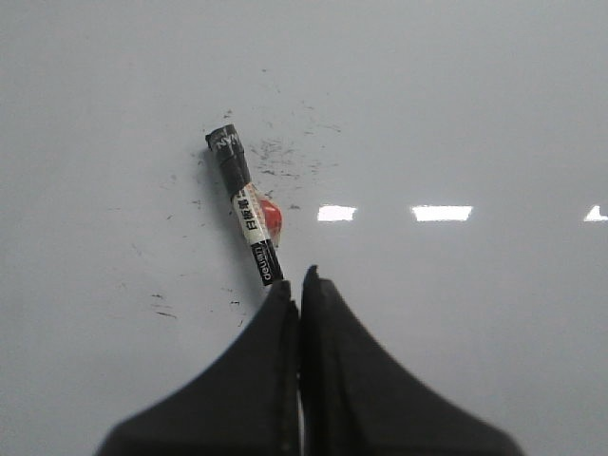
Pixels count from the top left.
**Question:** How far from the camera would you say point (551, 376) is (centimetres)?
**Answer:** 32.5 cm

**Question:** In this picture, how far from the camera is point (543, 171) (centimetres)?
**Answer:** 34.1 cm

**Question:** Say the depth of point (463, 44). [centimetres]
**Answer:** 34.9 cm

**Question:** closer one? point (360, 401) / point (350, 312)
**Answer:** Point (360, 401)

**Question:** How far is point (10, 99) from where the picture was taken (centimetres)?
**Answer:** 33.4 cm

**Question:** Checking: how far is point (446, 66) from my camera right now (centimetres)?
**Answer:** 34.7 cm

